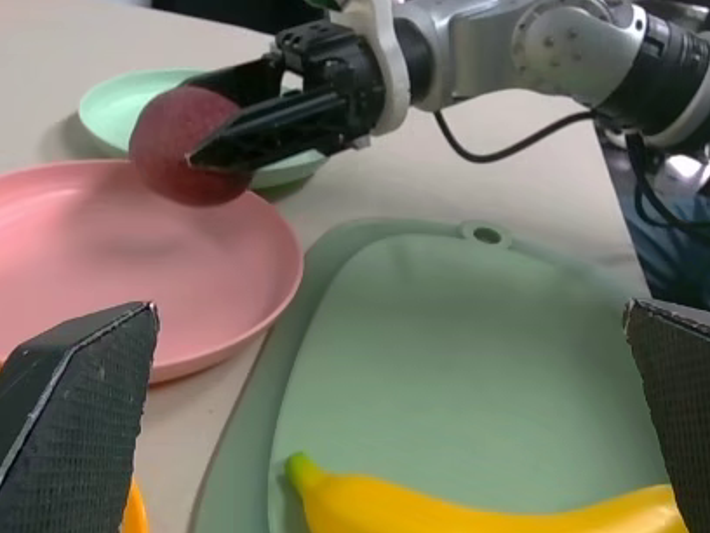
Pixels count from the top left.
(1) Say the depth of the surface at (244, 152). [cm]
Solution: 32.4 cm.
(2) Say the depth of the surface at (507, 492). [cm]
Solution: 27.1 cm.
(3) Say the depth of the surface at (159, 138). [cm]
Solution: 32.5 cm.
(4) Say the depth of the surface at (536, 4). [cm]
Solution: 35.5 cm.
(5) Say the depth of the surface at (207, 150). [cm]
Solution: 31.6 cm.
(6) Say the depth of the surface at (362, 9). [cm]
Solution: 32.4 cm.
